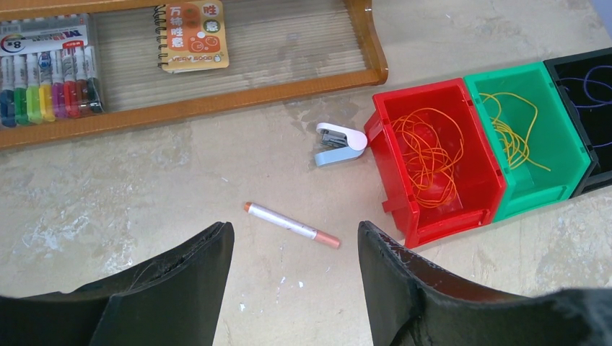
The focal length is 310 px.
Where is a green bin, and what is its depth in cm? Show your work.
Pixel: (530, 77)
Edges: (516, 67), (544, 204)
Span in the image = √((544 − 516)² + (204 − 67)²) = 140 px
Real span ≈ 18.1 cm
Distance from the camera = focal length × real span ÷ span in the image = 310 × 18.1 ÷ 140 = 40.1 cm
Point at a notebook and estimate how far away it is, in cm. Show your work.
Pixel: (190, 21)
Edges: (157, 40), (224, 33)
Span in the image = √((224 − 157)² + (40 − 33)²) = 67 px
Real span ≈ 8.3 cm
Distance from the camera = focal length × real span ÷ span in the image = 310 × 8.3 ÷ 67 = 38.4 cm
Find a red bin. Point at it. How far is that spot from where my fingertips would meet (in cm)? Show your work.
Where the fingertips would meet: at (294, 228), depth ≈ 14.8 cm
Red bin: at (428, 223), depth ≈ 36.5 cm
Ahead = object depth − fingertip depth = 36.5 − 14.8 = 21.7 cm
Right of the fingertips ≈ 14.7 cm
Down from the fingertips ≈ 3.1 cm
Straight-line distance = √(ahead² + right² + down²) = √(21.7² + 14.7² + 3.1²) = 26.4 cm
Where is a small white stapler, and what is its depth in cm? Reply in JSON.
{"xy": [343, 138], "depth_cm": 39.8}
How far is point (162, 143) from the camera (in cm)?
38.5
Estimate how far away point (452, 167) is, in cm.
41.3
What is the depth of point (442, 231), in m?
0.368
